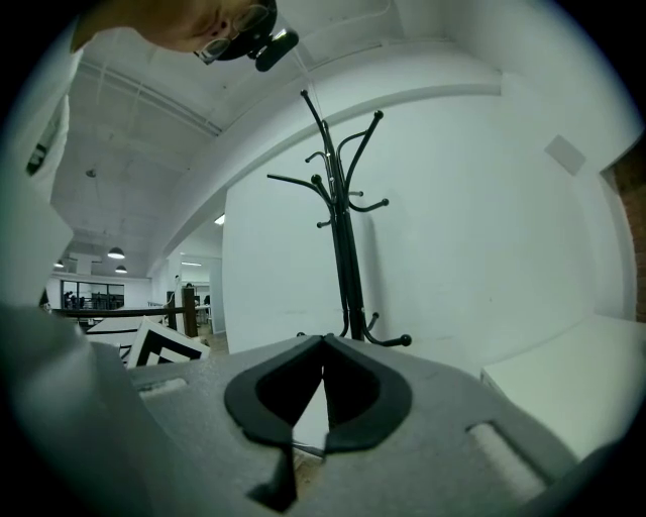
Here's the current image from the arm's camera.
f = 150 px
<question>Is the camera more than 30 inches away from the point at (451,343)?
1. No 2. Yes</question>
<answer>1.</answer>
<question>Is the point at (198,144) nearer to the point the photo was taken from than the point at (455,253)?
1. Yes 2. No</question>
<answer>2.</answer>
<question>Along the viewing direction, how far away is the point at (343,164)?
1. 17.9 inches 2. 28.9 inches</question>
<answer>2.</answer>
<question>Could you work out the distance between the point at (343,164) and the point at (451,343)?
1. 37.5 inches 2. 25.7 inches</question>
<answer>1.</answer>
